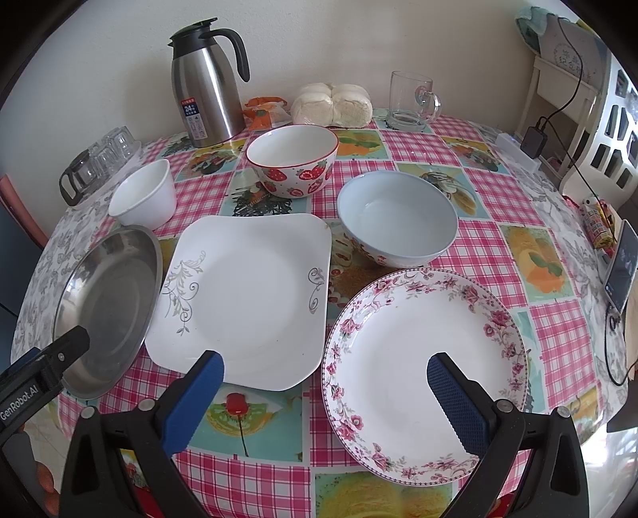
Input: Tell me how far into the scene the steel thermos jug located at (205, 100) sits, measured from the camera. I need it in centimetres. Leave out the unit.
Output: 32.2
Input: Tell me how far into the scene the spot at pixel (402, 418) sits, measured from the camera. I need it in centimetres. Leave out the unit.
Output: 16.4
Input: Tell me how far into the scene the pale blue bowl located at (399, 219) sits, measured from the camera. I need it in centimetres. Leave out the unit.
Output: 23.9
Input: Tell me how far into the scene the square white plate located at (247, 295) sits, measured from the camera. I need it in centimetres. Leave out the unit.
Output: 22.4
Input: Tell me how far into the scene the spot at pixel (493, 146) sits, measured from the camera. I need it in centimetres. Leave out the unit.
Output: 38.2
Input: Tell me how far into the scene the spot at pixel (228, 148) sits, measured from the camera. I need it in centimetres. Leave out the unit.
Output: 38.7
